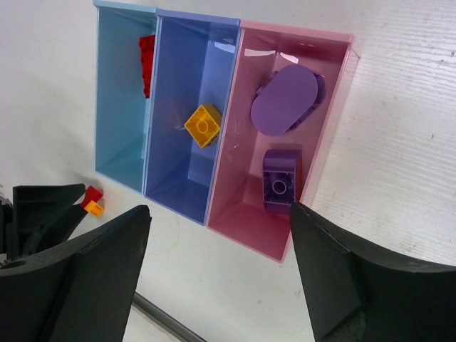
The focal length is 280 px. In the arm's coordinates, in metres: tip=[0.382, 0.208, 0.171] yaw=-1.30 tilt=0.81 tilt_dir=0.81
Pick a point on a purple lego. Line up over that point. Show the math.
Purple lego: at (281, 163)
Spot straight below the gripper: (286, 170)
Offset right in the picture: about -0.006 m
Offset up in the picture: about 0.006 m
Picture right, in the arm's axes = (cos(yaw), sin(yaw)) = (cos(-1.30), sin(-1.30)) = (0.267, -0.964)
Picture up, in the arm's axes = (-sin(yaw), cos(yaw)) = (0.964, 0.267)
Move = offset right * picture right + offset up * picture up = -0.006 * (0.267, -0.964) + 0.006 * (0.964, 0.267) = (0.004, 0.007) m
Goal = tip + move = (0.382, 0.208) + (0.004, 0.007) = (0.386, 0.215) m
Distance to move = sqrt(0.004^2 + 0.007^2) = 0.008 m
Lined up before moving (within 0.02 m)? 0.008 < 0.02, so yes
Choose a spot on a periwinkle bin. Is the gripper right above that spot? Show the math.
Periwinkle bin: at (195, 44)
Spot straight below the gripper: (286, 170)
Offset right in the picture: about -0.089 m
Offset up in the picture: about 0.115 m
Picture right, in the arm's axes = (cos(yaw), sin(yaw)) = (cos(-1.30), sin(-1.30)) = (0.267, -0.964)
Picture up, in the arm's axes = (-sin(yaw), cos(yaw)) = (0.964, 0.267)
Move = offset right * picture right + offset up * picture up = -0.089 * (0.267, -0.964) + 0.115 * (0.964, 0.267) = (0.087, 0.117) m
Goal = tip + move = (0.382, 0.208) + (0.087, 0.117) = (0.469, 0.325) m
Distance to move = sqrt(0.087^2 + 0.117^2) = 0.146 m
Lined up (within 0.02 m)? 0.146 >= 0.02, so no
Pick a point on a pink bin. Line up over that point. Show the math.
Pink bin: at (269, 48)
Spot straight below the gripper: (286, 170)
Offset right in the picture: about -0.016 m
Offset up in the picture: about 0.103 m
Picture right, in the arm's axes = (cos(yaw), sin(yaw)) = (cos(-1.30), sin(-1.30)) = (0.267, -0.964)
Picture up, in the arm's axes = (-sin(yaw), cos(yaw)) = (0.964, 0.267)
Move = offset right * picture right + offset up * picture up = -0.016 * (0.267, -0.964) + 0.103 * (0.964, 0.267) = (0.095, 0.043) m
Goal = tip + move = (0.382, 0.208) + (0.095, 0.043) = (0.477, 0.251) m
Distance to move = sqrt(0.095^2 + 0.043^2) = 0.104 m
Lined up before moving (within 0.02 m)? 0.104 >= 0.02, so no
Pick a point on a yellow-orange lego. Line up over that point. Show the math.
Yellow-orange lego: at (203, 124)
Spot straight below the gripper: (286, 170)
Offset right in the picture: about -0.085 m
Offset up in the picture: about 0.040 m
Picture right, in the arm's axes = (cos(yaw), sin(yaw)) = (cos(-1.30), sin(-1.30)) = (0.267, -0.964)
Picture up, in the arm's axes = (-sin(yaw), cos(yaw)) = (0.964, 0.267)
Move = offset right * picture right + offset up * picture up = -0.085 * (0.267, -0.964) + 0.040 * (0.964, 0.267) = (0.016, 0.093) m
Goal = tip + move = (0.382, 0.208) + (0.016, 0.093) = (0.398, 0.301) m
Distance to move = sqrt(0.016^2 + 0.093^2) = 0.094 m
Lined up before moving (within 0.02 m)? 0.094 >= 0.02, so no
